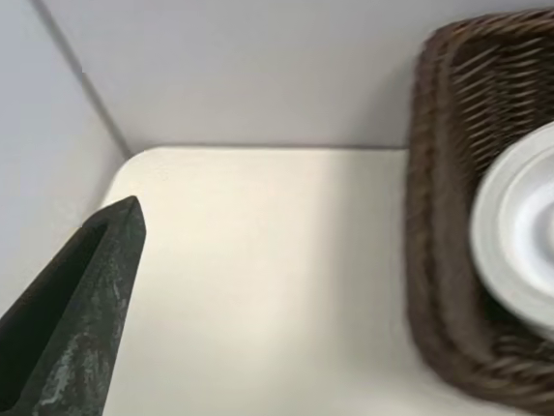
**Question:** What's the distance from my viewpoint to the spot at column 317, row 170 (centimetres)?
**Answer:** 41.5 centimetres

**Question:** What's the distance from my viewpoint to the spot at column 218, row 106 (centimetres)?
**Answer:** 41.4 centimetres

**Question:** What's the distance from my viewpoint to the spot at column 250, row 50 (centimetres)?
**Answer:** 37.0 centimetres

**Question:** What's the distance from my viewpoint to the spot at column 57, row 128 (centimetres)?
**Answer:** 39.7 centimetres

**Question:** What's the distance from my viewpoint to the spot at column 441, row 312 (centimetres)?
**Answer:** 22.0 centimetres

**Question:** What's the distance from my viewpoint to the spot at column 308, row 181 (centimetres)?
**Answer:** 41.0 centimetres

